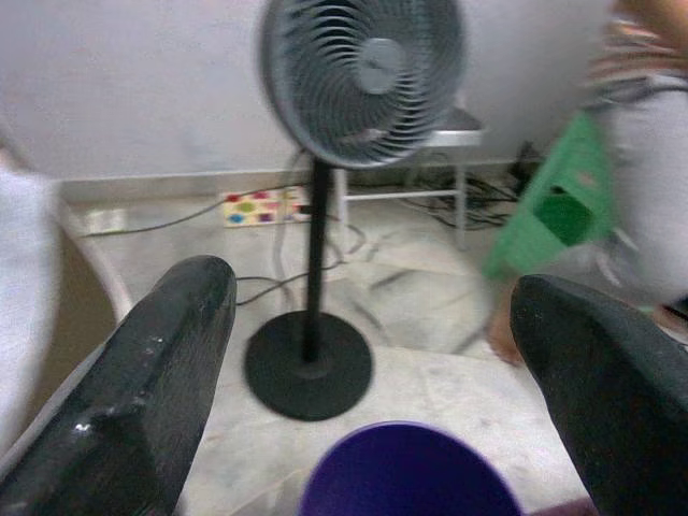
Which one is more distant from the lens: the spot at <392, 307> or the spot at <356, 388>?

the spot at <392, 307>

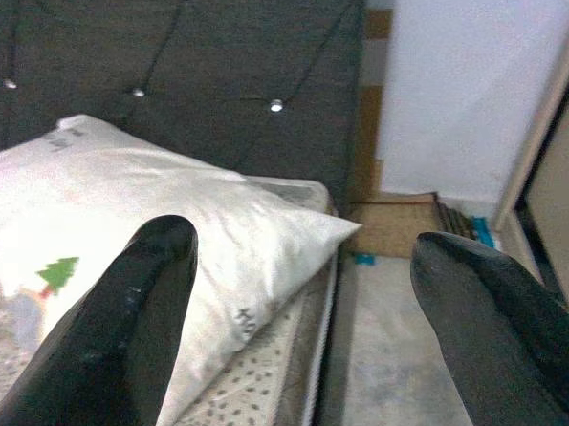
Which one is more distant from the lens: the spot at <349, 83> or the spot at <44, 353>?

the spot at <349, 83>

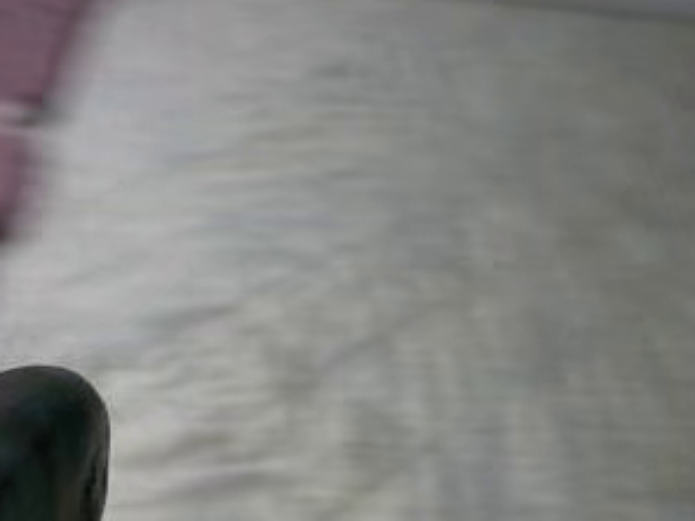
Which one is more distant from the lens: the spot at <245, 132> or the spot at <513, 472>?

the spot at <245, 132>

